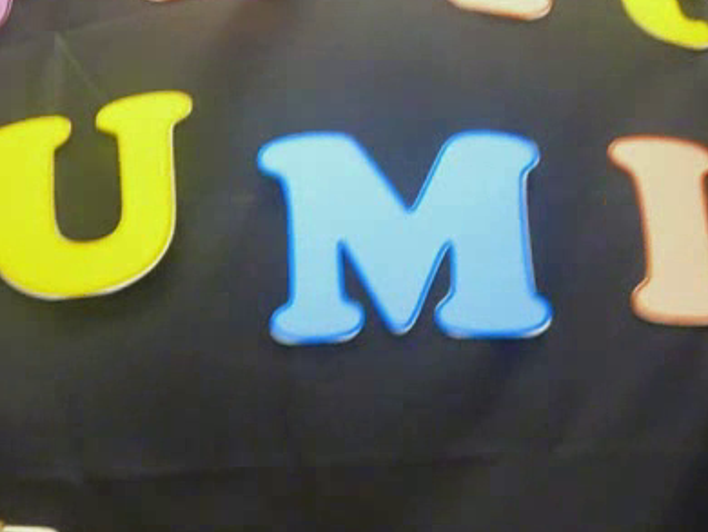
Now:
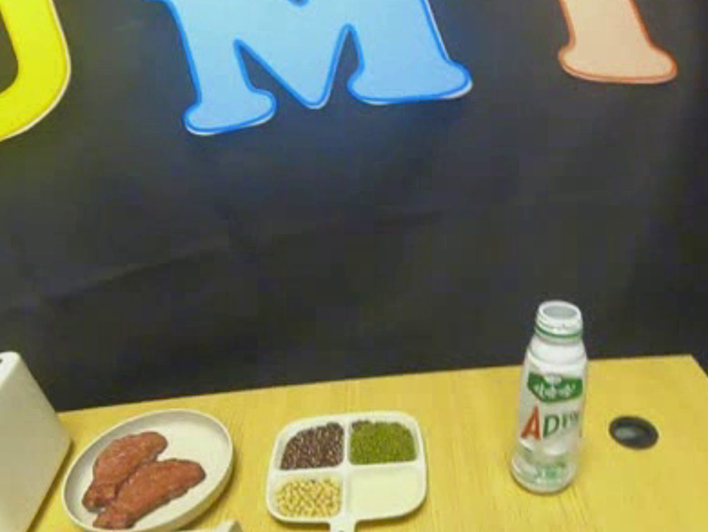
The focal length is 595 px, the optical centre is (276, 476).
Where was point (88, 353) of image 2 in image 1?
out of view
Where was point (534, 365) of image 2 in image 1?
out of view
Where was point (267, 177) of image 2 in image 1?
[339, 397]
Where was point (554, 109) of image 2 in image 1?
[618, 352]
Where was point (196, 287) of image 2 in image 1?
[245, 495]
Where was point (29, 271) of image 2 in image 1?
[79, 443]
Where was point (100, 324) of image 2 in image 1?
[140, 514]
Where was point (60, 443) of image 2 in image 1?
out of view
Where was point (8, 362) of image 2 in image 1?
out of view
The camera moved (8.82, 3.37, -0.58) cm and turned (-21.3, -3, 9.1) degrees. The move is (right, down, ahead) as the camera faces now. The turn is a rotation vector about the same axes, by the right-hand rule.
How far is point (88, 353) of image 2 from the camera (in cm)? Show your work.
Match in image 1: out of view, so can't triangulate
Estimated depth ≈ 83.7 cm
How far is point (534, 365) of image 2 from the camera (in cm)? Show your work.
Match in image 1: out of view, so can't triangulate
Estimated depth ≈ 43.7 cm
